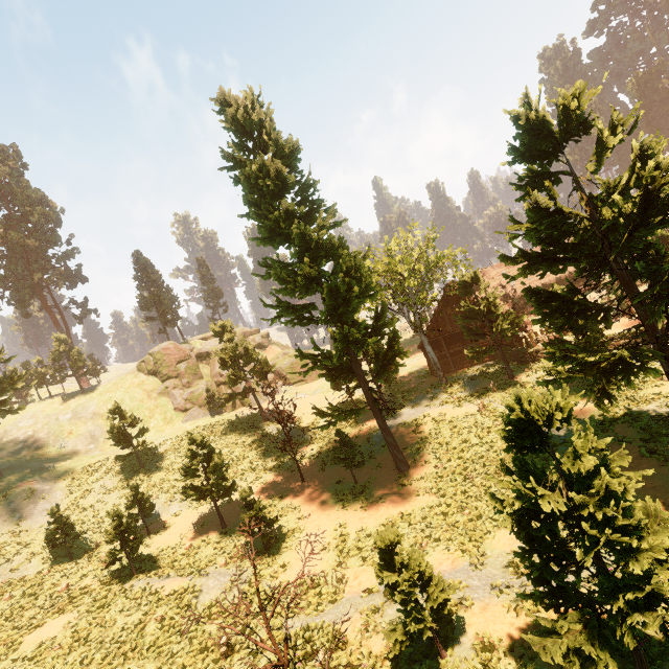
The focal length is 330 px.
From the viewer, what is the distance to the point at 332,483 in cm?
2247

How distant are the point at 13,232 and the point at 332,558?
210 feet

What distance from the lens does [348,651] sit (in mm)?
10016

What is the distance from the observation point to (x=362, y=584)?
13508 millimetres

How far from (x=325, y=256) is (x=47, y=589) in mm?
22907

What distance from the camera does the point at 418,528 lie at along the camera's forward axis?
15641 millimetres

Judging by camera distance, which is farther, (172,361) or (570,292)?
(172,361)

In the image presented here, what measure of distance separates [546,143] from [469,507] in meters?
15.3

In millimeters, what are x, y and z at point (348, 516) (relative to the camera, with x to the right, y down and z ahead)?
(779, 10071, 18469)

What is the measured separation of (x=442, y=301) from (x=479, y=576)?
78.5ft

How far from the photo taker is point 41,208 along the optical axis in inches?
2066

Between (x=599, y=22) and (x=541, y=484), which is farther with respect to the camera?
(x=599, y=22)

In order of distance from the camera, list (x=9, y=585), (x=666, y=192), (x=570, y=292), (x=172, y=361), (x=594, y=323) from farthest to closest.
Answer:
(x=172, y=361) > (x=9, y=585) > (x=570, y=292) > (x=594, y=323) > (x=666, y=192)

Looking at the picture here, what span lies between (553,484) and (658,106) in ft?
328

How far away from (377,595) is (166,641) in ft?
26.5

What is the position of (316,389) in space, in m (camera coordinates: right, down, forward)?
(-2.46, 7.39, 45.03)

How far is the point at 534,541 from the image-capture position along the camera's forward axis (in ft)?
22.1

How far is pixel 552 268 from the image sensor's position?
12352 millimetres

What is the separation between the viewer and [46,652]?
42.7 feet

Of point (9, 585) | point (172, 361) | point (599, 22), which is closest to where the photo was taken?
point (9, 585)

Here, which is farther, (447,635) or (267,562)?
(267,562)

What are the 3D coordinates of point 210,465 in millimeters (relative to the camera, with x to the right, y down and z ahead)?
(-7609, 8058, 20547)

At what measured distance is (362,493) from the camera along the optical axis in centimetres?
2011
